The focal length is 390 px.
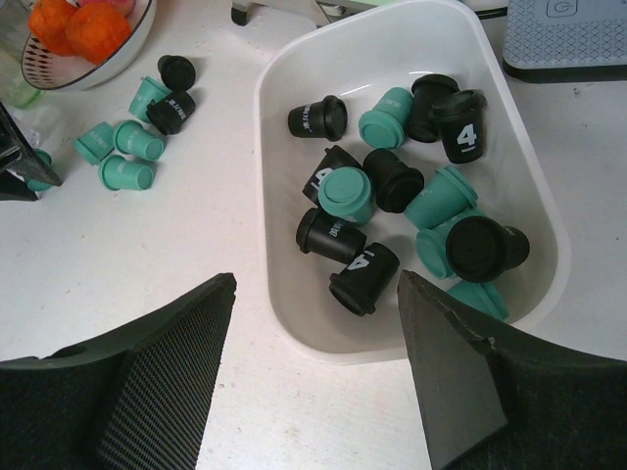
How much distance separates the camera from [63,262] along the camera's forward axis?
38.4cm

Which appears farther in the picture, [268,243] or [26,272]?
[26,272]

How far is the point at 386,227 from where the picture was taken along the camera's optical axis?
0.915 ft

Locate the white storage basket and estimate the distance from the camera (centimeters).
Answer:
[269,196], 25.8 centimeters

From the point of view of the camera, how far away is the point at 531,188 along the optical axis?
20.2cm

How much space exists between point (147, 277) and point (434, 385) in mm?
296

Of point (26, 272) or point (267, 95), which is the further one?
point (26, 272)

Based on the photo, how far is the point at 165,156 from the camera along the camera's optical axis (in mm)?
390

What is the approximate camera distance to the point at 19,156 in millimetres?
355

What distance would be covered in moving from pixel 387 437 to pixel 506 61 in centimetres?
25.0

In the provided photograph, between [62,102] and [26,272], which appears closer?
[26,272]

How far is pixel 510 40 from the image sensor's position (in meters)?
0.251

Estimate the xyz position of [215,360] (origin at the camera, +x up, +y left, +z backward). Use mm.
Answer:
(-40, 33, -126)

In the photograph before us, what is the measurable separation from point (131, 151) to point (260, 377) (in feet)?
0.846

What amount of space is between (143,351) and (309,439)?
0.670 feet

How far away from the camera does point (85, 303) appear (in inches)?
13.90

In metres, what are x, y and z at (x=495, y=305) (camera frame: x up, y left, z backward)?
(-0.037, -0.098, -0.210)

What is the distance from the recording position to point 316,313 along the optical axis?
0.265 metres
